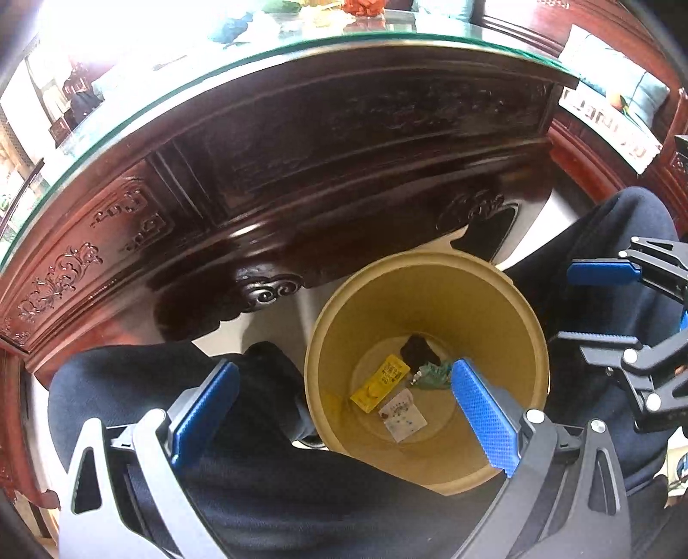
From the dark carved wooden table located at (344, 142) to the surface at (234, 133) it is 92 millimeters.
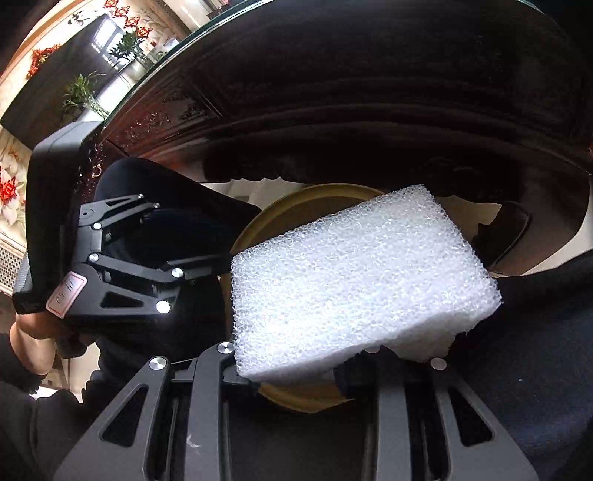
From the foam located at (356, 281) to the surface at (203, 361) it is 65 millimeters.
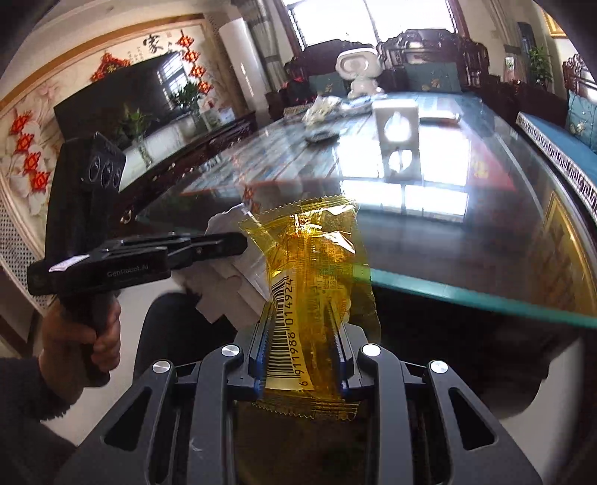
From the surface at (278, 205) to the surface at (306, 75) it is 2485 millimeters.
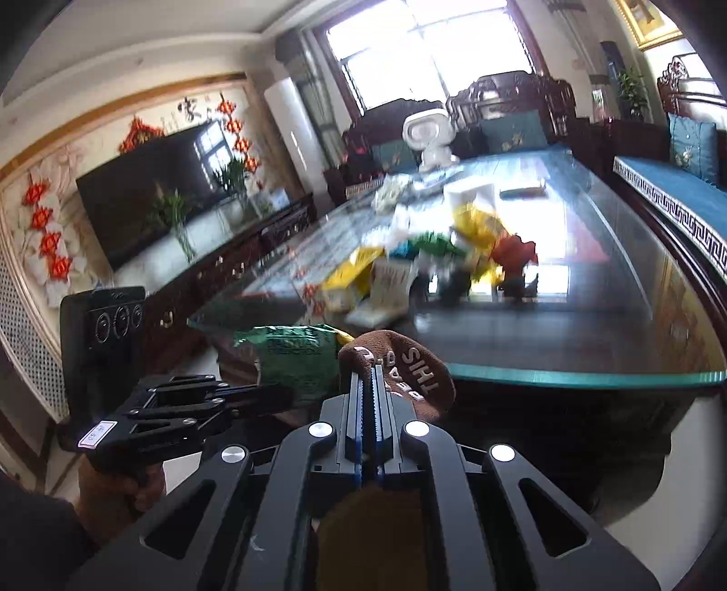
From the white box located at (470, 193) to the surface at (377, 216) it is 399 millimeters.
